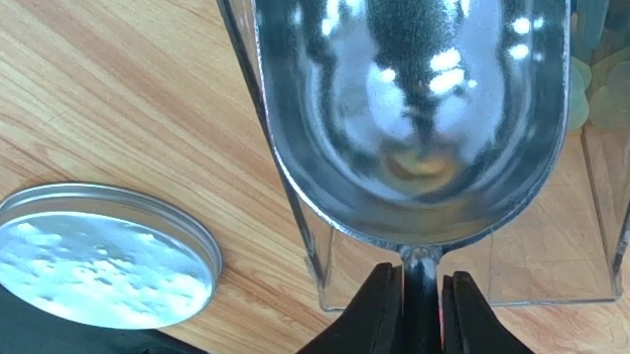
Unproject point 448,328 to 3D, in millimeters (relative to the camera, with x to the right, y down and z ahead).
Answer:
(21, 24, 101)

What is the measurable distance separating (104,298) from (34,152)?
7.5 centimetres

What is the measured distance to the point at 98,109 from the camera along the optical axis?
0.718 ft

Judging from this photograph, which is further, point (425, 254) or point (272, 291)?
point (272, 291)

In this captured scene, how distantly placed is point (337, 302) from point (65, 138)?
0.443 feet

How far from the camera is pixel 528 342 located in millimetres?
328

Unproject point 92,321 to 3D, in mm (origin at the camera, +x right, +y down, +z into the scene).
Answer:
(-94, 63, 299)

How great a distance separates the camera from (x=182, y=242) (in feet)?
0.833

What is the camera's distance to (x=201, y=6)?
7.31 inches

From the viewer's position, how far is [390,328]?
99mm

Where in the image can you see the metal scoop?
(413,36)

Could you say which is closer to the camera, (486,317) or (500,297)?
(486,317)

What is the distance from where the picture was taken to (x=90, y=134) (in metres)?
0.228

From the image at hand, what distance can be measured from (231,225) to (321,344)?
0.558 ft

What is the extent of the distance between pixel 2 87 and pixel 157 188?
0.058 meters

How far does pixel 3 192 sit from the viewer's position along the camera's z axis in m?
0.254

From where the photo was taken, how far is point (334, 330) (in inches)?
3.94

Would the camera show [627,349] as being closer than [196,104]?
No
